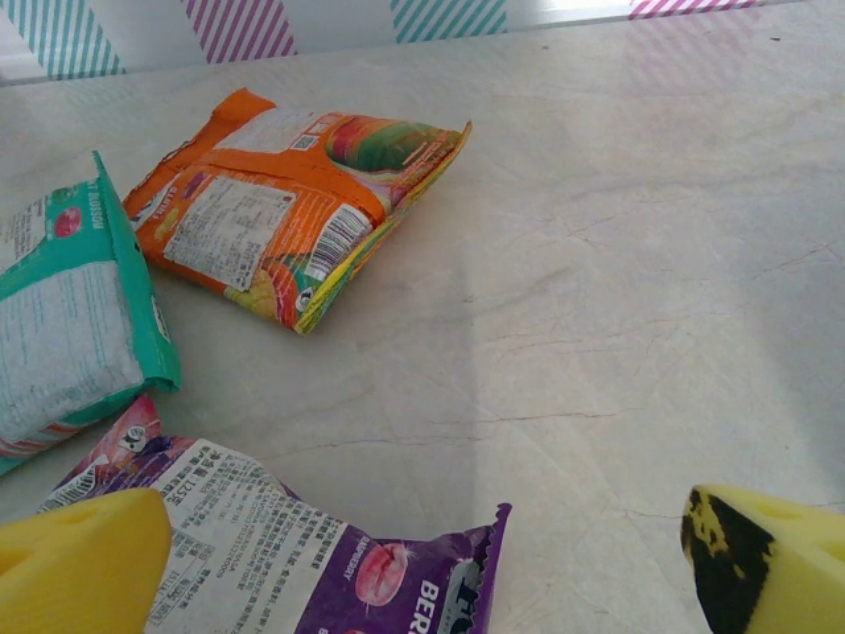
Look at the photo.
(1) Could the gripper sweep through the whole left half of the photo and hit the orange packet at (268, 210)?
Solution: Yes.
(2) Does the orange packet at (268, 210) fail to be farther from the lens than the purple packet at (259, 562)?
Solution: No.
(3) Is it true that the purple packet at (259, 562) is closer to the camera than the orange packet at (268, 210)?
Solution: Yes.
